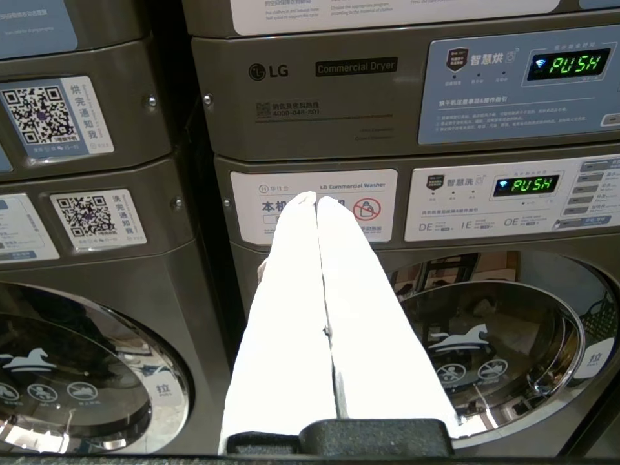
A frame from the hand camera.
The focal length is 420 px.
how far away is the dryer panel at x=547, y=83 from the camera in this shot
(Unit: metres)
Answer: 0.442m
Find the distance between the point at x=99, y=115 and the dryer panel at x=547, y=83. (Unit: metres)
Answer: 0.464m
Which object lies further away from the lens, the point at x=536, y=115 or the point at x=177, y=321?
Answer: The point at x=177, y=321
